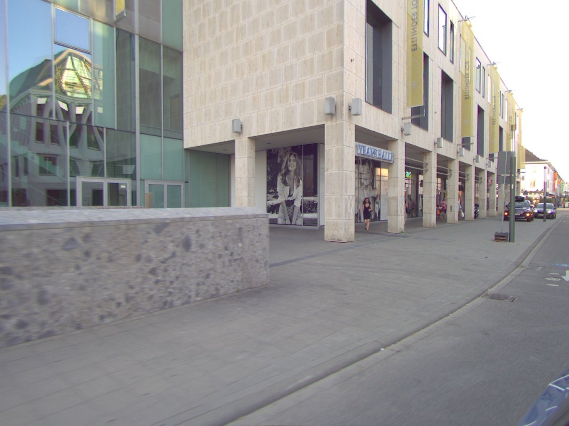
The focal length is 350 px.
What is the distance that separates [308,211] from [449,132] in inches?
485

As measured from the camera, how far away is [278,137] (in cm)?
1636

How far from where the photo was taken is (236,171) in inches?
637

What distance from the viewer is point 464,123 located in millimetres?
24127

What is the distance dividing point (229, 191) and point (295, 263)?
13.7m

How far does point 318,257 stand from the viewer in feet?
30.5

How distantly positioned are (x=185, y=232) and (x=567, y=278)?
7.70 m

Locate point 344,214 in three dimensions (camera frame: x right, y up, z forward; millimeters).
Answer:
(2134, -59, 12697)

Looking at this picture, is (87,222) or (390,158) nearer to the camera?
(87,222)

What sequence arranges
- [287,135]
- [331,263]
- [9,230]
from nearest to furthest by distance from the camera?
[9,230], [331,263], [287,135]

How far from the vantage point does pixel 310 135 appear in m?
16.0

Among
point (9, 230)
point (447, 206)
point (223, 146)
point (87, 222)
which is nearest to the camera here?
point (9, 230)

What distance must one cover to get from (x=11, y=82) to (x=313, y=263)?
6.87 metres

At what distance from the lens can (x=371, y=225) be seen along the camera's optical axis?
18837mm

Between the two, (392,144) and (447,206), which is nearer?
(392,144)

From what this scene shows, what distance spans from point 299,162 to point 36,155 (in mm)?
33262

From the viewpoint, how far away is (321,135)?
52.6 ft

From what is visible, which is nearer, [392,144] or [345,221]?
[345,221]

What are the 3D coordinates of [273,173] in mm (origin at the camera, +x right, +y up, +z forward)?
(-590, 2106, 19226)

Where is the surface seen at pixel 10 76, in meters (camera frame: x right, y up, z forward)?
(-1.95, 0.93, 2.46)

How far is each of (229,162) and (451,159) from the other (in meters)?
15.0

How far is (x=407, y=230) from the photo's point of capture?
55.1ft

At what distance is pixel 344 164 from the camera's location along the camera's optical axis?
12622 millimetres
